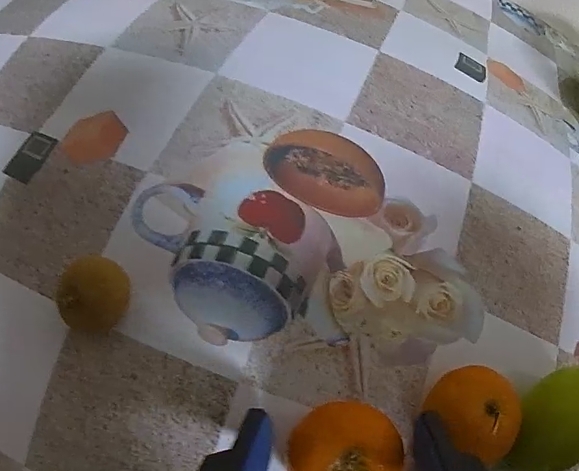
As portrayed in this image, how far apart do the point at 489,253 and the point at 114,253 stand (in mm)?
160

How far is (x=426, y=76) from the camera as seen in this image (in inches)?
8.14

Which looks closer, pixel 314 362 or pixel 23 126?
pixel 314 362

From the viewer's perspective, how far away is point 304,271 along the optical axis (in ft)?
0.49

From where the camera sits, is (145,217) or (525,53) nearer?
(145,217)

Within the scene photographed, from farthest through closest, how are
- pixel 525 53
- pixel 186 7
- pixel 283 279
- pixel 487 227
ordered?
pixel 525 53 > pixel 186 7 > pixel 487 227 > pixel 283 279

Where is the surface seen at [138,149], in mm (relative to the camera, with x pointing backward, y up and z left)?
(-162, 39, 65)

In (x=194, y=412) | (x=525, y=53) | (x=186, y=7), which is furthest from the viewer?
(x=525, y=53)

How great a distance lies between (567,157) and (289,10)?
193mm

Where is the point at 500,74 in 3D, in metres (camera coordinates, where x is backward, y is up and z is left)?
(-0.227, 0.115, -0.134)

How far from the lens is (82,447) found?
11.2 cm

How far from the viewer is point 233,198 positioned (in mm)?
158

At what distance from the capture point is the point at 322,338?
14.1 centimetres

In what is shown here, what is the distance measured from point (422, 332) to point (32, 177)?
18.0cm

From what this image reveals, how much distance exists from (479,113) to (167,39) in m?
0.17

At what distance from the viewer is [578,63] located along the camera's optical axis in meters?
0.28

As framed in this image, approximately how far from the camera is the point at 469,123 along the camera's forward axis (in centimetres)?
19.7

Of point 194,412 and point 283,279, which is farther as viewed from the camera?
point 283,279

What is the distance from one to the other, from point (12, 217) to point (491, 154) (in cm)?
23.2

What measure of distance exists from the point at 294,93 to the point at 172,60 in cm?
6.5

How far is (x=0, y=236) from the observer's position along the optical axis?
0.454ft

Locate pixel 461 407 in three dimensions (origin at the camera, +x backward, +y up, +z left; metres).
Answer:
(-0.111, -0.055, -0.055)

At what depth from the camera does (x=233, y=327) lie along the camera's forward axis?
0.14 m
